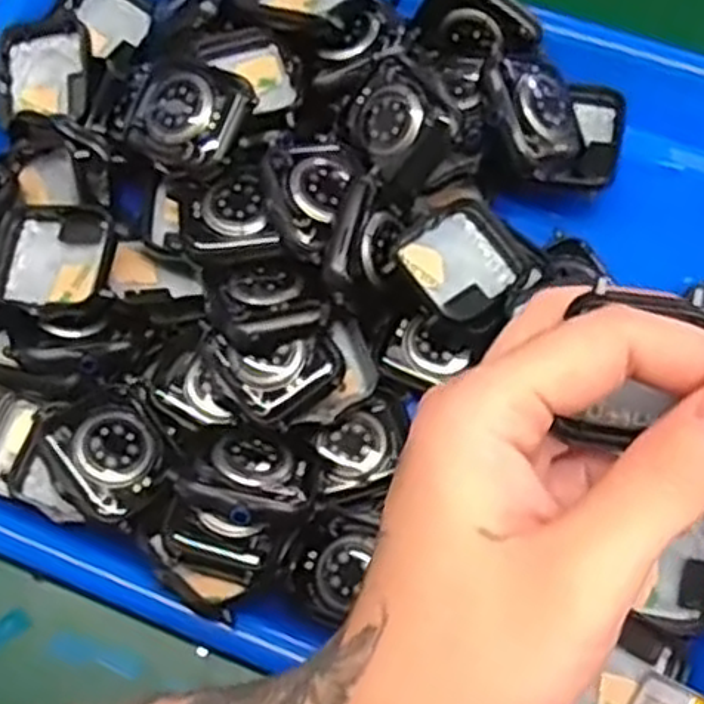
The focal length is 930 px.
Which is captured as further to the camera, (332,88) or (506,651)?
(332,88)

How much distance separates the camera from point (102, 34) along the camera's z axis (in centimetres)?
38.0

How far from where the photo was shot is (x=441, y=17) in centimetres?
34.4

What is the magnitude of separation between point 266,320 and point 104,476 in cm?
7.0

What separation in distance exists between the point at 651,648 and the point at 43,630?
0.646 ft

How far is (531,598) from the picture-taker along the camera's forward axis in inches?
7.21

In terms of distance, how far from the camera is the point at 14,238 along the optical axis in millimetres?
319

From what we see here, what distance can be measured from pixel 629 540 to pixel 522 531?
0.85 inches

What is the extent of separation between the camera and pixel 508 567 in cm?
18.7

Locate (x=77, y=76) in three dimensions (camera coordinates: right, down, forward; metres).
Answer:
(-0.102, -0.102, 0.353)

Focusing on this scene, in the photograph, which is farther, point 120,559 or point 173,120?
point 173,120

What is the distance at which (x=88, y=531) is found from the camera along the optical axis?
0.287 meters

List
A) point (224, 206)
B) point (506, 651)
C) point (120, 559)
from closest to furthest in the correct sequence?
1. point (506, 651)
2. point (120, 559)
3. point (224, 206)

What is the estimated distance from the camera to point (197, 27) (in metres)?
0.349

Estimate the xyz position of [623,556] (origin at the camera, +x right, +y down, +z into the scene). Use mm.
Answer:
(55, 41, 186)

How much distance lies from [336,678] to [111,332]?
0.158m

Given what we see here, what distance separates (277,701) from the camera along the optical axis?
0.205 meters

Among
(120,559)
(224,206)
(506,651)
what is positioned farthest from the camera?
(224,206)

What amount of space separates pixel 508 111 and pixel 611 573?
178 millimetres

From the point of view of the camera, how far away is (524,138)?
12.43 inches

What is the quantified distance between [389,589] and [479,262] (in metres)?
0.152

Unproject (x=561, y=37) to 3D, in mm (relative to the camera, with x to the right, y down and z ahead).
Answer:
(74, -110, 341)

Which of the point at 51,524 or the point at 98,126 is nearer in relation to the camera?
the point at 51,524
